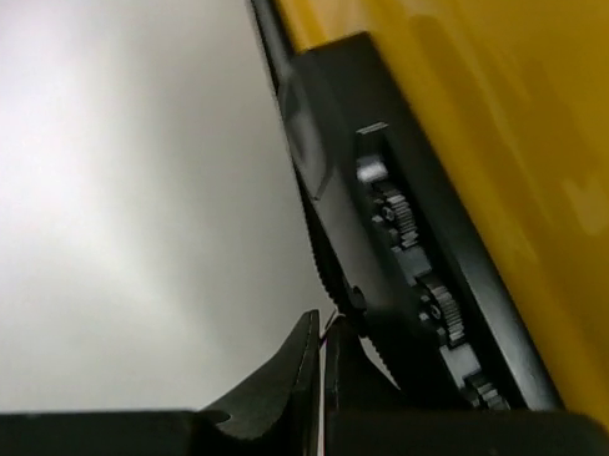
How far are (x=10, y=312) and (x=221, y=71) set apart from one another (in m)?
0.15

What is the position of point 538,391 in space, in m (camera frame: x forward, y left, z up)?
(0.078, -0.039, -0.027)

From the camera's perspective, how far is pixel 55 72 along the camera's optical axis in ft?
0.85

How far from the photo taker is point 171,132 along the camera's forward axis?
0.25 metres

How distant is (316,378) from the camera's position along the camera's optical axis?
99 millimetres

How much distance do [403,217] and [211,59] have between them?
19.6 cm

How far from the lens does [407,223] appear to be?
91mm

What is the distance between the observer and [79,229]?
24.2 cm

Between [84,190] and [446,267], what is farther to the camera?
[84,190]

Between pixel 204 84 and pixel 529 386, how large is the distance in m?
0.22

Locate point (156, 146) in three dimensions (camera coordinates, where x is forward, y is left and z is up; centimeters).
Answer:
(24.8, 7.1, 3.9)

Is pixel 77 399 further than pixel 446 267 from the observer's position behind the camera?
Yes

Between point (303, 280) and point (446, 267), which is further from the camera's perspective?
point (303, 280)

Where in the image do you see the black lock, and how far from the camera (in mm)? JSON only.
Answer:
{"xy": [402, 243], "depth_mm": 91}

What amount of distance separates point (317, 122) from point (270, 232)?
0.14 m

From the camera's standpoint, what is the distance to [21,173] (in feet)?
0.81

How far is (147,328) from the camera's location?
0.758 ft

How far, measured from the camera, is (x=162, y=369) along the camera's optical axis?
0.745ft
